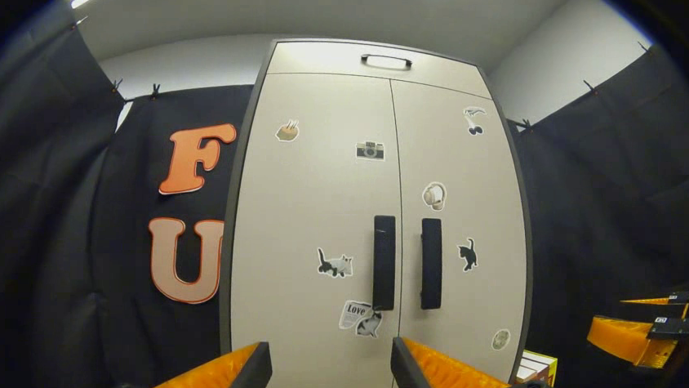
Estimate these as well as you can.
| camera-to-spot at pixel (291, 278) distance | 13.9 inches |
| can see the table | no |
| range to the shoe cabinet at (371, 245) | 15.1 inches |
